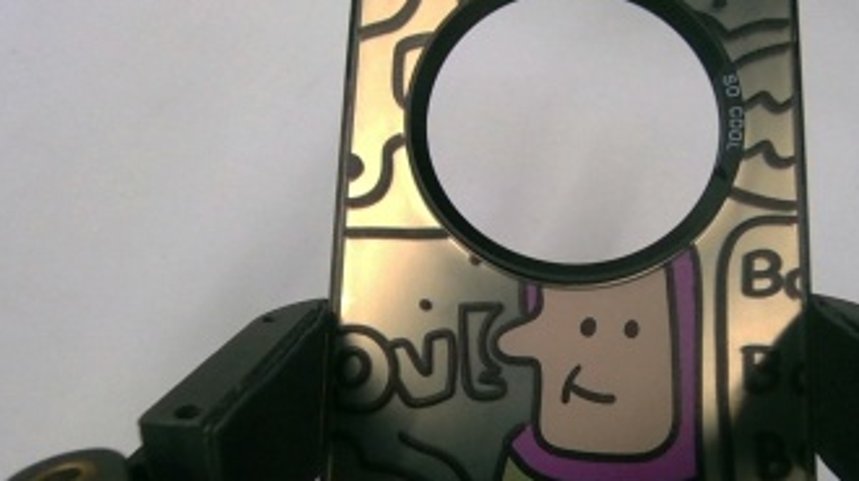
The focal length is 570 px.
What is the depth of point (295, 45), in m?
0.262
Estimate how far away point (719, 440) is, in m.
0.078
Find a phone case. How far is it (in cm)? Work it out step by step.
Pixel: (568, 456)
Endpoints: (331, 293), (803, 293)
Size in the image = 803 - 331 = 472 px
Actual size ~ 7.0 cm
Depth = focal length * actual size / size in the image = 570 * 7.0 / 472 = 8.5 cm
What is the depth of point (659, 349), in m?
0.079
